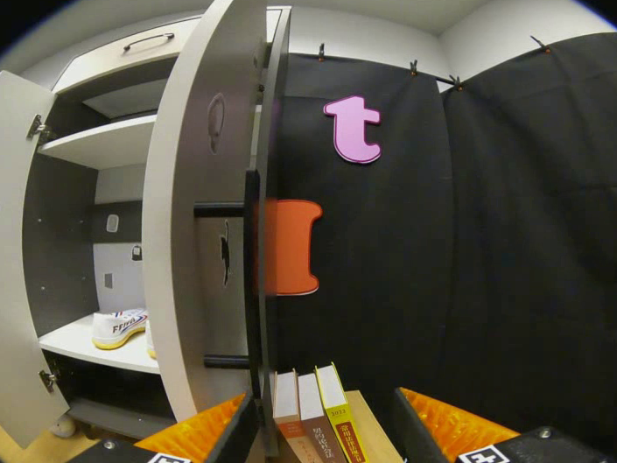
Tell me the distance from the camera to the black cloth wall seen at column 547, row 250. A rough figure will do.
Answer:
About 56 cm
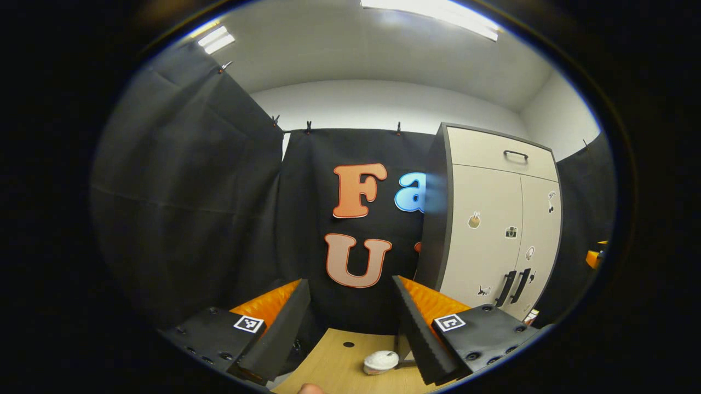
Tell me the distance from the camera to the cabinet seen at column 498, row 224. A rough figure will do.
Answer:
About 37 cm
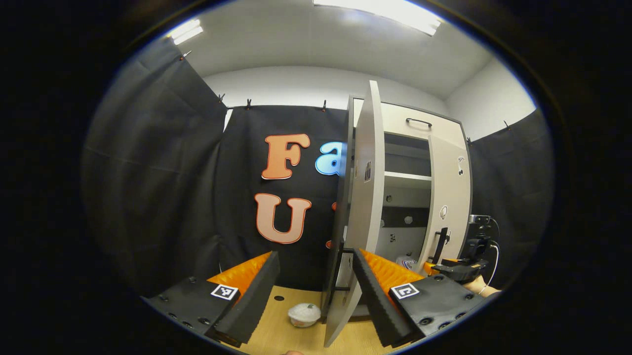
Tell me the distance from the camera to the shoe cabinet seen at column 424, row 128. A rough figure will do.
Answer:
About 47 cm
